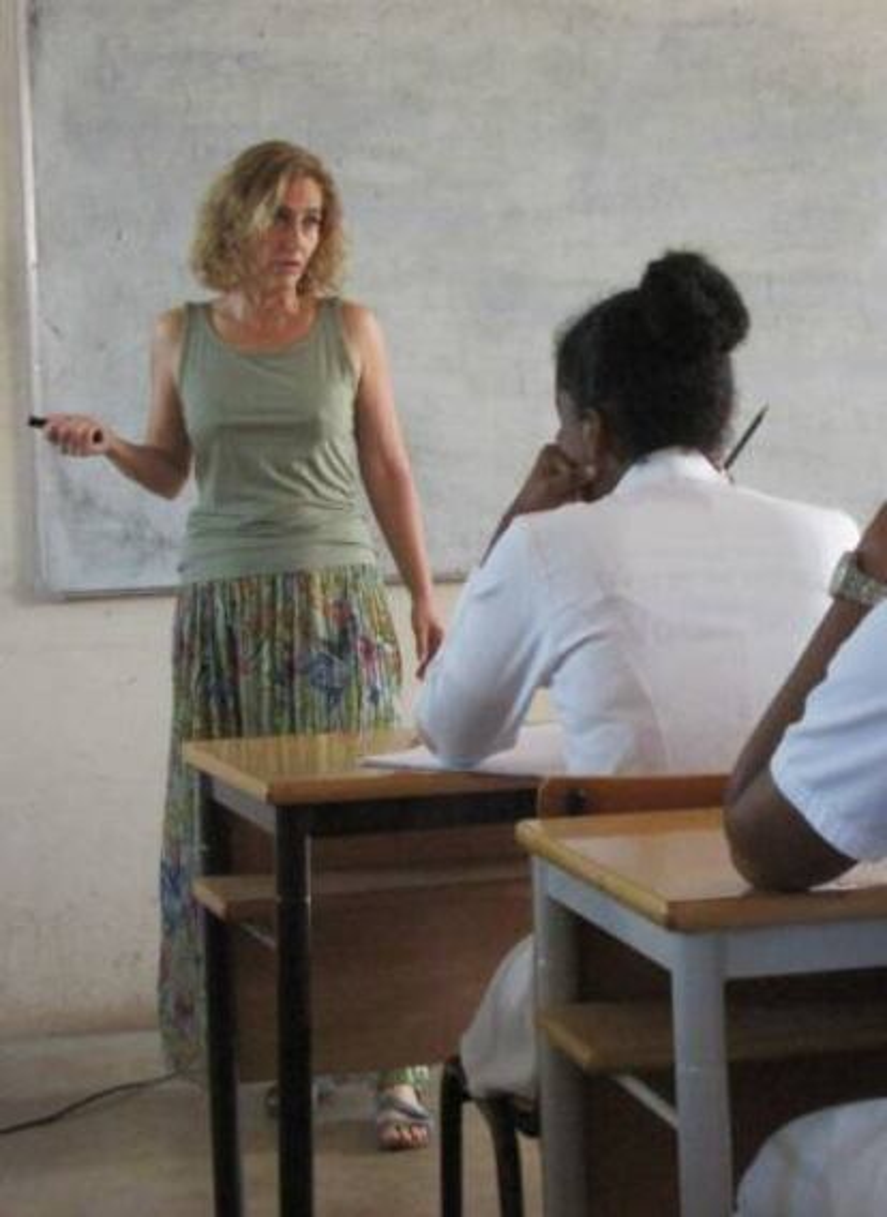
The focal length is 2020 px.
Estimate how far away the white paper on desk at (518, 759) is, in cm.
235.8
